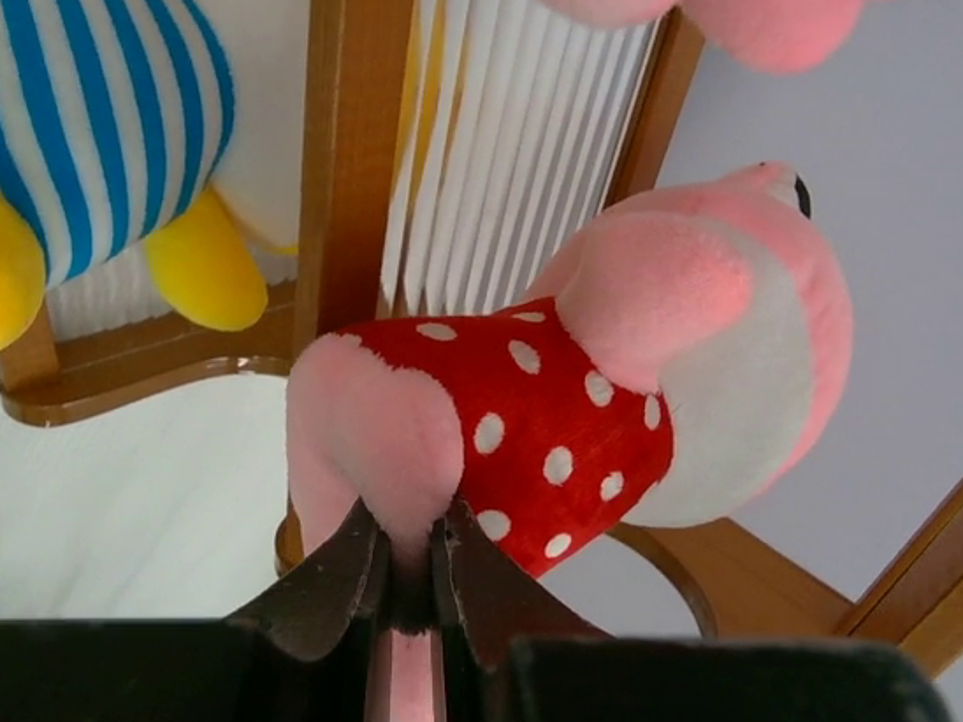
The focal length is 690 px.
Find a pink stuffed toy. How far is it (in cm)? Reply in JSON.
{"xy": [666, 369], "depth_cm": 15.8}
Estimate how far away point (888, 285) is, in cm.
43.6
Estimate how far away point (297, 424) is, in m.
0.144
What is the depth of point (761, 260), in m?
0.151
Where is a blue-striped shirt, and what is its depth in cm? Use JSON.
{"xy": [85, 99], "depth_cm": 15.9}
